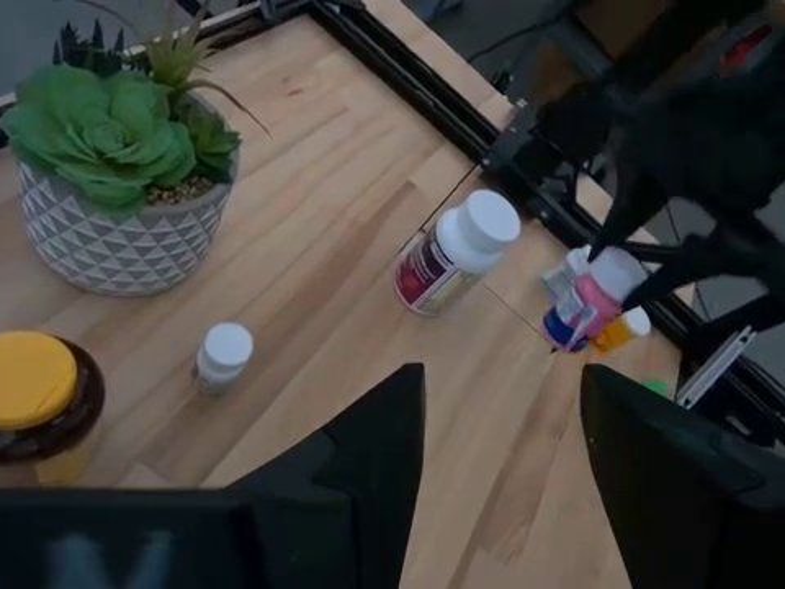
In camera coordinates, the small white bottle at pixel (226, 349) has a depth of 382 millimeters.
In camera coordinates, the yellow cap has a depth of 253 millimeters.
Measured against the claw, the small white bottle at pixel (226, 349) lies left.
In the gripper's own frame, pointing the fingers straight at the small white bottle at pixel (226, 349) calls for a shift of 181 millimeters left and 109 millimeters down.
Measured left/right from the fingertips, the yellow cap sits 228 millimeters left.
